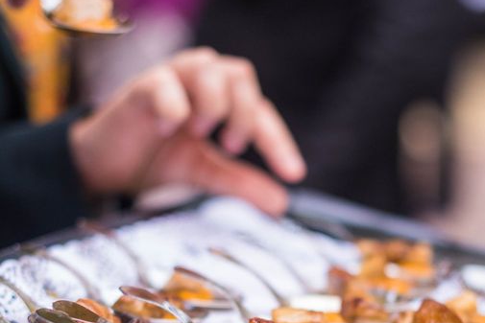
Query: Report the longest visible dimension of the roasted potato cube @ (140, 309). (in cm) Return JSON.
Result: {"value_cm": 3.0}
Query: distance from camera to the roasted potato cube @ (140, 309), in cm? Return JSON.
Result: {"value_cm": 62.9}
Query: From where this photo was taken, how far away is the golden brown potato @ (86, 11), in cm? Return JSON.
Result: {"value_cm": 69.2}
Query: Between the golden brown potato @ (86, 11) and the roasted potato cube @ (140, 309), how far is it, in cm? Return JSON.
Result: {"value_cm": 17.3}
